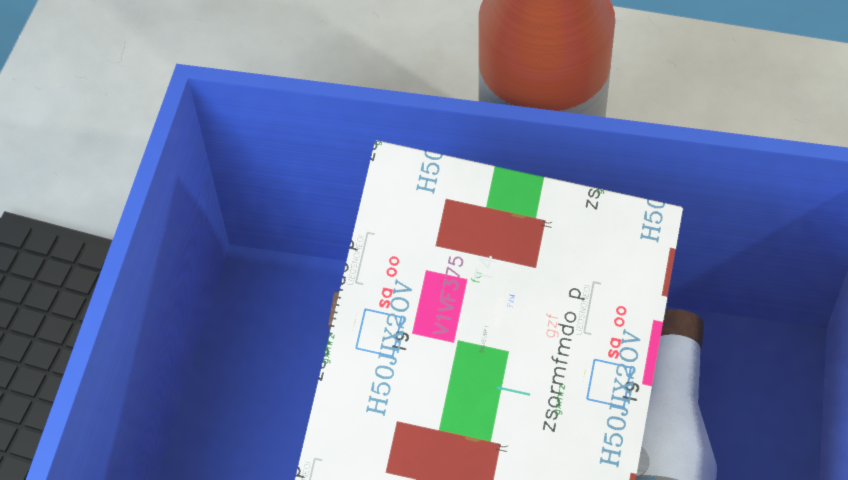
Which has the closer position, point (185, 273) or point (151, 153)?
point (151, 153)

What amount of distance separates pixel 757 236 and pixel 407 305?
0.806ft

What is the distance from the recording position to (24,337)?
0.945m

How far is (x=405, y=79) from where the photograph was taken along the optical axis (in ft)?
3.505

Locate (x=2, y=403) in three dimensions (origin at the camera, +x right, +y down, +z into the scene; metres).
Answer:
(-0.253, 0.098, 0.916)

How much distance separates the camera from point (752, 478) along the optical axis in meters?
0.888

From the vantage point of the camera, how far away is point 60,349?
0.939 meters

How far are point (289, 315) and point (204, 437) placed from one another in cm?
9.6

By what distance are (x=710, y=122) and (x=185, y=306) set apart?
0.379 m

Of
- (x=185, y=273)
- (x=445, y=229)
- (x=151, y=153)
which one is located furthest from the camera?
(x=185, y=273)

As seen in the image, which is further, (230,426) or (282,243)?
(282,243)

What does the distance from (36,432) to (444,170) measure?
321 mm

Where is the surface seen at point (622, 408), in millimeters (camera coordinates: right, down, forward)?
(95, 80, 728)

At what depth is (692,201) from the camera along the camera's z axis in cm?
86.0

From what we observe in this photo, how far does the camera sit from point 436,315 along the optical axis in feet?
2.415

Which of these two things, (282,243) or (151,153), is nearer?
(151,153)

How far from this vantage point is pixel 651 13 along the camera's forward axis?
109.5 centimetres

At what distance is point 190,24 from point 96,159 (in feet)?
0.433

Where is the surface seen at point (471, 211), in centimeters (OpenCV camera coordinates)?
(2.3, -1.4, 75.1)

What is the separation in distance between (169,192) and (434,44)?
302 mm

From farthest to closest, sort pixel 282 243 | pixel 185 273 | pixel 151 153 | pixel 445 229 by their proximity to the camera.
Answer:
pixel 282 243 → pixel 185 273 → pixel 151 153 → pixel 445 229

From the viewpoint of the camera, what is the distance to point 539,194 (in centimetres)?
75.5

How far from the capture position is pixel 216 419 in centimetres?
92.1
